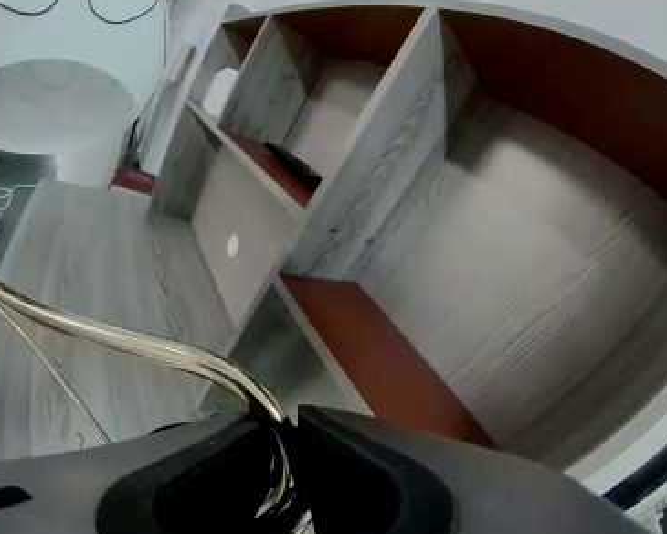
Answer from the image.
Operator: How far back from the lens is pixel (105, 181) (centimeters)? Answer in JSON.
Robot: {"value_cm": 106.3}
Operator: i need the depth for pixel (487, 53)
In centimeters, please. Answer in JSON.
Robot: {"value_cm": 19.0}
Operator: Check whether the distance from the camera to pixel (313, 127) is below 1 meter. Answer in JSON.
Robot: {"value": true}
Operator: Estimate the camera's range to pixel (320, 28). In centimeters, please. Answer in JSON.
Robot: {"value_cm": 32.5}
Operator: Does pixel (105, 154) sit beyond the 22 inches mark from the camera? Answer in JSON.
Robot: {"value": true}
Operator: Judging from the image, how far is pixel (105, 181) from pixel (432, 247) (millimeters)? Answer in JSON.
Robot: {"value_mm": 1498}
